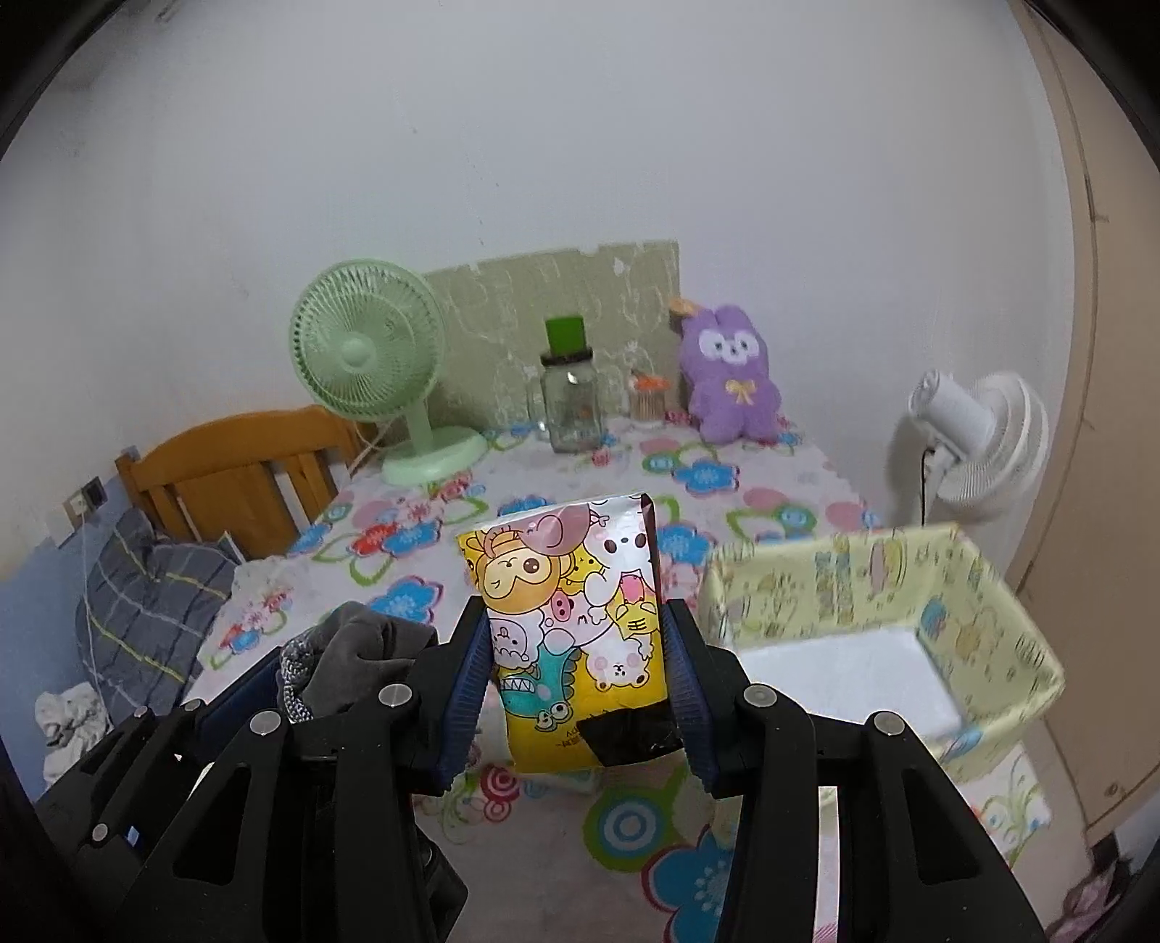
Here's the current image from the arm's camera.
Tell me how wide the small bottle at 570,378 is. 75 millimetres.
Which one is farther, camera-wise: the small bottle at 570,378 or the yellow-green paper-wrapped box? The small bottle.
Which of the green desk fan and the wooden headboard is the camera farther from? The wooden headboard.
